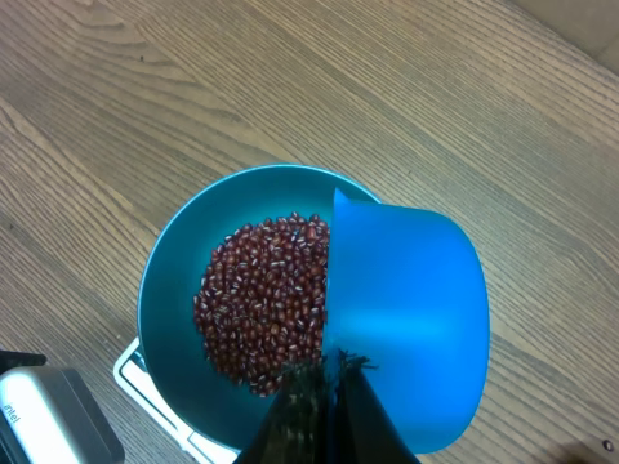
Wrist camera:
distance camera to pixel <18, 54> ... 39.6 centimetres
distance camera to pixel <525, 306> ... 33.3 centimetres
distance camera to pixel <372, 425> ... 6.4 centimetres
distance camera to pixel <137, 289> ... 35.2 centimetres
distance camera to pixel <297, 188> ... 28.0 centimetres
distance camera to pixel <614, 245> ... 33.7 centimetres
